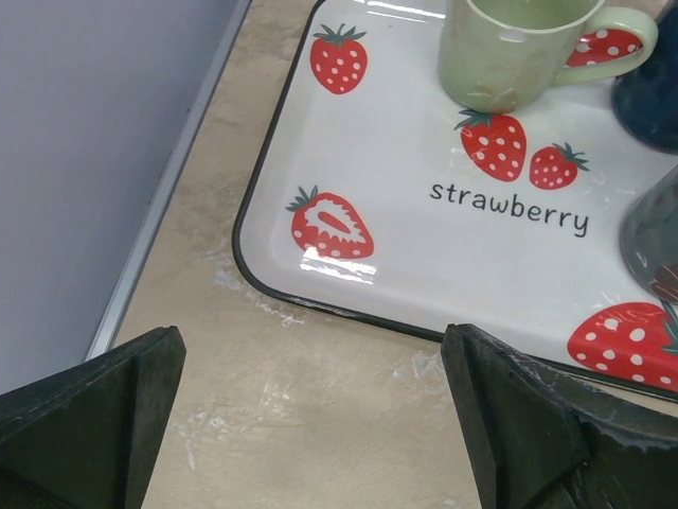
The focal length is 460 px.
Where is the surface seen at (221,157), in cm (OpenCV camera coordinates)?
(-8.8, -7.2, 34.2)

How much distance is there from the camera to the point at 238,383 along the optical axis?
292 mm

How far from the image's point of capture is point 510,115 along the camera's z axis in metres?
0.334

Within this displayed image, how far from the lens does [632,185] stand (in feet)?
1.028

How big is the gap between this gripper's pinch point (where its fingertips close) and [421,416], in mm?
162

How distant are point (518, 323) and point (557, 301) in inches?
1.18

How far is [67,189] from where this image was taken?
29.0 centimetres

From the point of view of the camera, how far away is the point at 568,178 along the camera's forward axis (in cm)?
31.8

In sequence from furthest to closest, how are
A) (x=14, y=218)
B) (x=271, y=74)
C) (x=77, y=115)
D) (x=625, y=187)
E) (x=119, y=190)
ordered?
(x=271, y=74)
(x=119, y=190)
(x=625, y=187)
(x=77, y=115)
(x=14, y=218)

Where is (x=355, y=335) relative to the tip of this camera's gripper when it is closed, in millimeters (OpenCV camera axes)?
(19, 26, 149)

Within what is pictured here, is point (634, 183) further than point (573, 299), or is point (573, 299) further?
point (634, 183)

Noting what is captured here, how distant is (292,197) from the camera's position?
32.4 cm

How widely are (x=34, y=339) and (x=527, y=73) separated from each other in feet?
1.169

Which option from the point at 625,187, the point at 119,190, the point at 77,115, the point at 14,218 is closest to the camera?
the point at 14,218

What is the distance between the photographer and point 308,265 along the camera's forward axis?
308 millimetres

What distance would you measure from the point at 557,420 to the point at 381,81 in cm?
31.6

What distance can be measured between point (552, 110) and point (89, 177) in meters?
0.332

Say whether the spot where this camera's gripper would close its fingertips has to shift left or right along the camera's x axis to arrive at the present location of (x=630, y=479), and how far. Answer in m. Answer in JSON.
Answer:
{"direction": "right", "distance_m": 0.046}

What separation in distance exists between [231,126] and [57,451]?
0.984 feet

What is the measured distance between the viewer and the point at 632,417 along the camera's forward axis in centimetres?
7.3

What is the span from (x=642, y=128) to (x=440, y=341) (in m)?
0.205

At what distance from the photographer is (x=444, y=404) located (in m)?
0.281

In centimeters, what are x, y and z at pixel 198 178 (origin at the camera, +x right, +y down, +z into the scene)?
(-10.4, -5.6, 33.7)

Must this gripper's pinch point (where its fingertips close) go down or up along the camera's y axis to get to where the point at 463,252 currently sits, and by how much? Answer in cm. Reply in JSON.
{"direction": "up", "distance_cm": 2.7}

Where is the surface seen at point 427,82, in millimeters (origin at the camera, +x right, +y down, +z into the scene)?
(67, -131, 347)

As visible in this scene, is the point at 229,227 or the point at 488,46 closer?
the point at 488,46

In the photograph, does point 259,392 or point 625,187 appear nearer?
point 259,392
